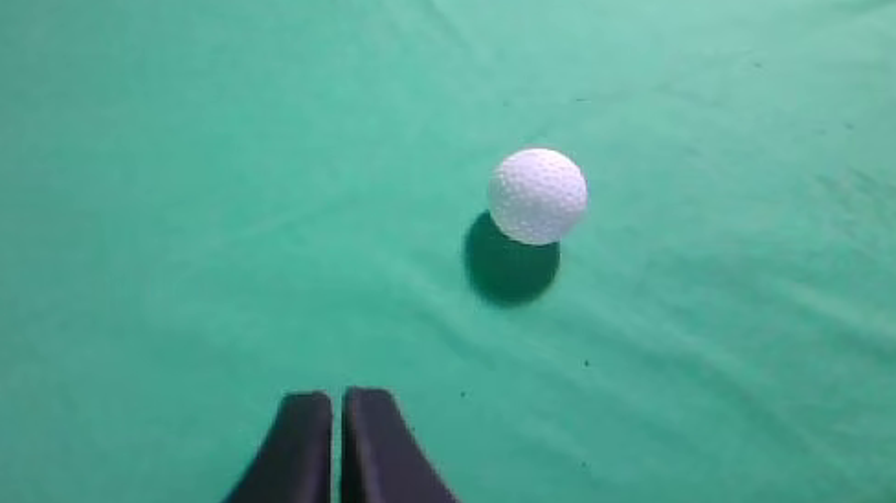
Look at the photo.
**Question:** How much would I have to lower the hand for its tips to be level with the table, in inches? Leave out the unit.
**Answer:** 7.6

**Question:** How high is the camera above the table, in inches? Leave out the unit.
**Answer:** 12.2

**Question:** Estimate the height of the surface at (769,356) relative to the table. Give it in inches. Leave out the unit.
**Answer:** 0.0

